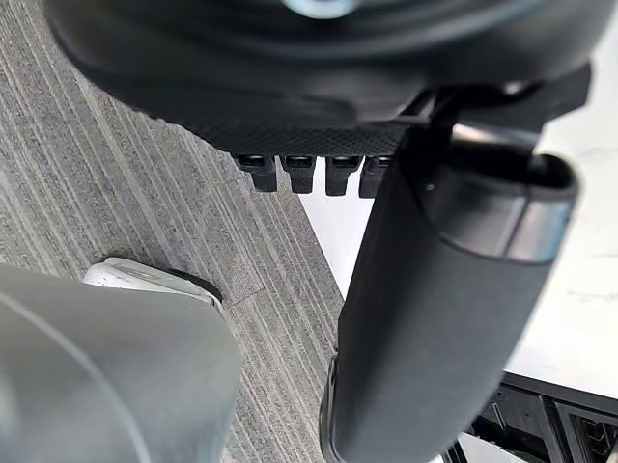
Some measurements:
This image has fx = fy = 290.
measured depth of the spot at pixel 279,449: 54.6 centimetres.
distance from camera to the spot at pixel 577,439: 32.0 centimetres.
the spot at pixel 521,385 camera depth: 35.6 centimetres.
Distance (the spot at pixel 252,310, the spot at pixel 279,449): 27.0 centimetres.
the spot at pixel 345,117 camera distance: 5.4 centimetres.
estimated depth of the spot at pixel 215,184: 53.9 centimetres.
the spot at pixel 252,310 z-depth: 54.5 centimetres.
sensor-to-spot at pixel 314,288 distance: 60.8 centimetres.
